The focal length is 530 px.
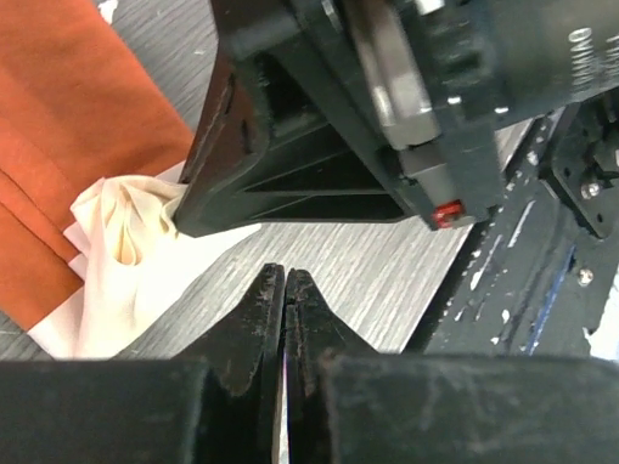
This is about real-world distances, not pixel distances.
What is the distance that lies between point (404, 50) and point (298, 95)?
0.038 m

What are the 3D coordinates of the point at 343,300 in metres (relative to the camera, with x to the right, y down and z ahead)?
(0.015, 0.030, 0.233)

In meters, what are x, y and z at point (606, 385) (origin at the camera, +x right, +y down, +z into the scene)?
(0.019, 0.010, 0.034)

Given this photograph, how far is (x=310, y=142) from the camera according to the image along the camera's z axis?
0.442 feet

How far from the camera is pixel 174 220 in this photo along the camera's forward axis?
0.174 meters

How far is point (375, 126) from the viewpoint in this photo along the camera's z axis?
0.340ft

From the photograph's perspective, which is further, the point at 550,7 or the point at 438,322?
the point at 438,322

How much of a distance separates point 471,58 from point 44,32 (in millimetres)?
151

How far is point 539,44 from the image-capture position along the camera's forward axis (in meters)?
0.093

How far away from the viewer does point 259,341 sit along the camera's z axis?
0.091m

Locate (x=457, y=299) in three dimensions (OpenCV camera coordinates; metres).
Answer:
(0.075, 0.034, 0.271)

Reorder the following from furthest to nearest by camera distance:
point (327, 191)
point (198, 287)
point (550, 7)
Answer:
point (198, 287)
point (327, 191)
point (550, 7)

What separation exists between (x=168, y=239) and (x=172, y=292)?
0.067 ft

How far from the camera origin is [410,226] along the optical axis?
0.261 meters

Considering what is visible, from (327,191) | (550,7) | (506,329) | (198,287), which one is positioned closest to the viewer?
(550,7)

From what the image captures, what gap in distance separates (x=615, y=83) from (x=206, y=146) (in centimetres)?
10.2

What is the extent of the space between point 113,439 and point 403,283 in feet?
0.752

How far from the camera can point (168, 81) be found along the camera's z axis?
0.663 ft

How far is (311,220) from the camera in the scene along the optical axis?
168 millimetres

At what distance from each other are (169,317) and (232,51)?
0.436 feet

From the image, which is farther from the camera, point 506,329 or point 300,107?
point 506,329

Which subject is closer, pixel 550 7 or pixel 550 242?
pixel 550 7

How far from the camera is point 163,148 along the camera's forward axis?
18.6 cm
